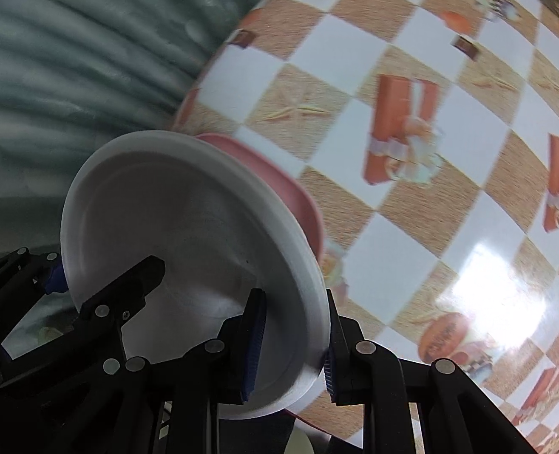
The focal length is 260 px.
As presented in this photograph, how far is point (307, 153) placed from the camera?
0.619 feet

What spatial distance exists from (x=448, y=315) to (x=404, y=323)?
0.04 meters

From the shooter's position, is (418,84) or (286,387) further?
(418,84)

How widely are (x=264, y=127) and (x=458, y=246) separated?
176mm

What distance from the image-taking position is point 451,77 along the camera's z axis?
0.15 metres

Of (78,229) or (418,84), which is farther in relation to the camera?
(418,84)

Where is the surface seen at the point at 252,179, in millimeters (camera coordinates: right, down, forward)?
(-9, -15, 84)

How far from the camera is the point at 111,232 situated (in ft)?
0.42

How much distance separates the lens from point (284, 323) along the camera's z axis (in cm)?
10.8

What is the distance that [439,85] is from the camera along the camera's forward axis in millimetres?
159

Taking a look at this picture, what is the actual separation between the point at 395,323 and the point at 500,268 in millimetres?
106

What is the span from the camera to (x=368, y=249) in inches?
7.34

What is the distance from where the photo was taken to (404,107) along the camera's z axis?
170 millimetres

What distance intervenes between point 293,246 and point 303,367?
0.05m

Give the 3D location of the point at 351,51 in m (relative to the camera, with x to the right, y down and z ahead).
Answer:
(0.056, -0.142, 0.171)

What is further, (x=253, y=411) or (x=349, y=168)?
(x=349, y=168)

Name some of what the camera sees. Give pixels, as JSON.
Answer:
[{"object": "pink plate", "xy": [284, 190]}]

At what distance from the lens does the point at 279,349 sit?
109 millimetres
